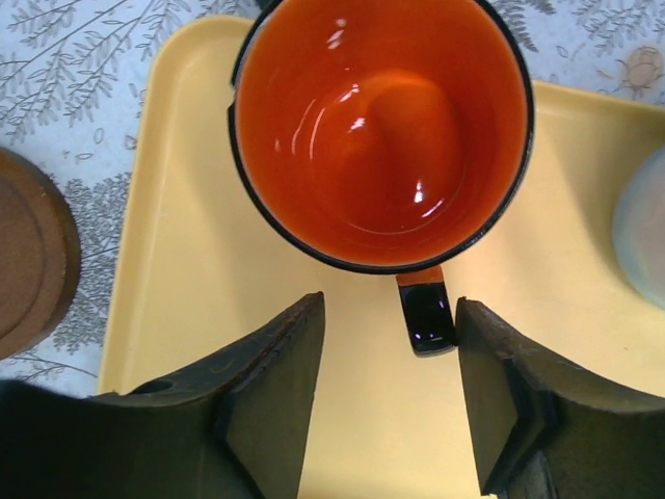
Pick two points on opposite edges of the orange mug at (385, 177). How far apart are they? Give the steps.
Physical size ≈ 7.6 cm
Edges: (241, 177), (521, 177)
Apparent size = 521 − 241 = 280 px
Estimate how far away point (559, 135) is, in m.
0.210
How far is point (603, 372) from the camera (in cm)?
21.7
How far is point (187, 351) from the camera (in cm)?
21.7
